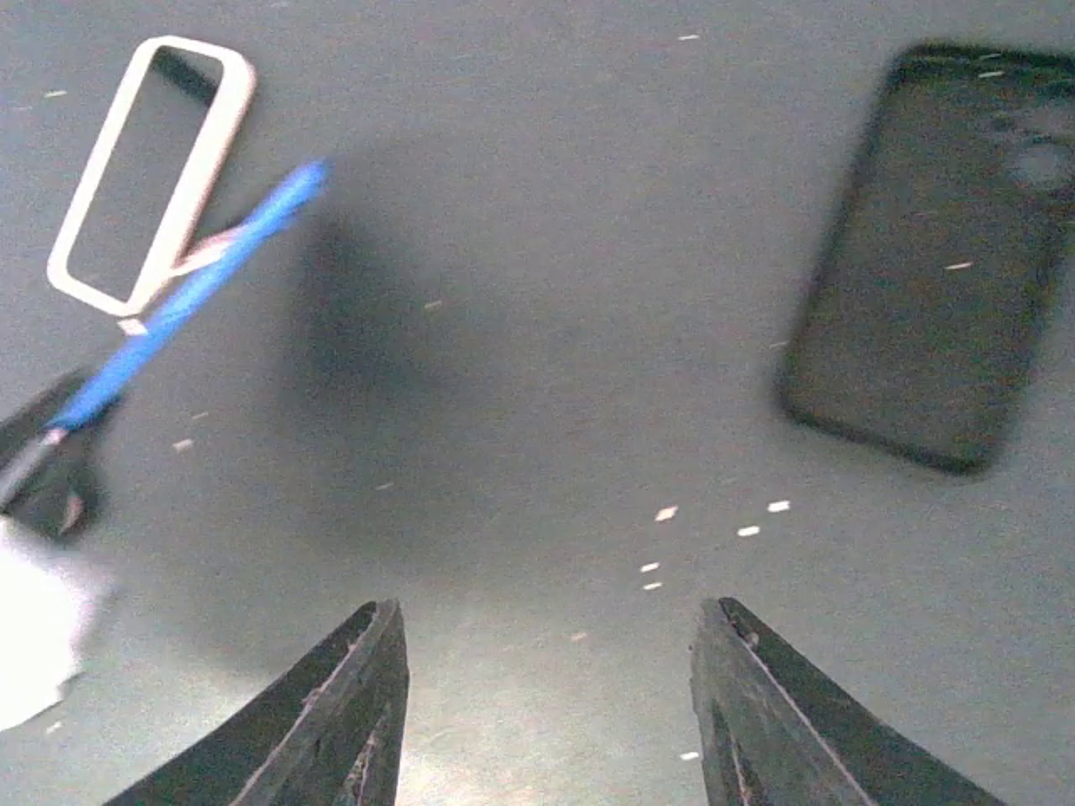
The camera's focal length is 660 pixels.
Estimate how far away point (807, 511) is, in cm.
23.4
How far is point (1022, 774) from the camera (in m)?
0.204
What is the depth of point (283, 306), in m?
0.323
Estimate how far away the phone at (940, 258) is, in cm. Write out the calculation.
Physical size ≈ 14.6 cm
Opposite edges: (879, 444), (1010, 52)
Size in the image = √((1010 − 879)² + (444 − 52)²) = 413 px
Distance = focal length × physical size ÷ size in the image = 660 × 14.6 ÷ 413 = 23.3 cm
